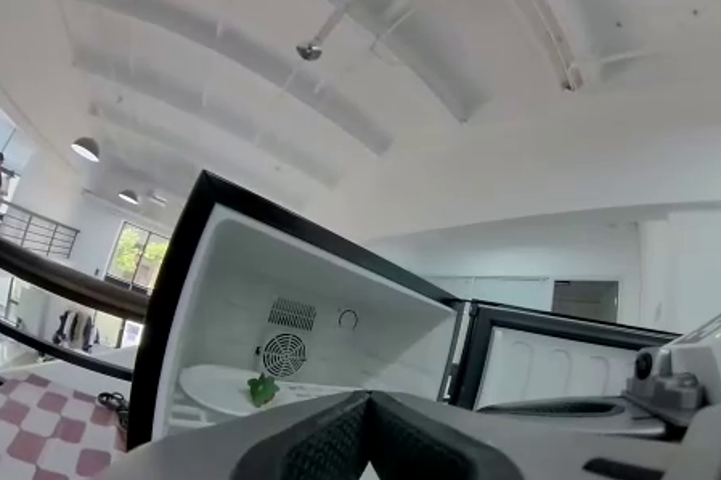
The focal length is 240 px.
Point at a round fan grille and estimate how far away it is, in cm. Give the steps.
Location: (285, 352)
Edge pixels: (262, 355), (304, 355)
Apparent size = 304 - 262 = 42 px
Physical size ≈ 7.4 cm
Depth = focal length · physical size / apparent size = 240 · 7.4 / 42 = 42.3 cm
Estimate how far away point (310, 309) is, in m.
0.444
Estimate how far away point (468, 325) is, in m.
0.361
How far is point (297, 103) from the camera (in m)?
2.671
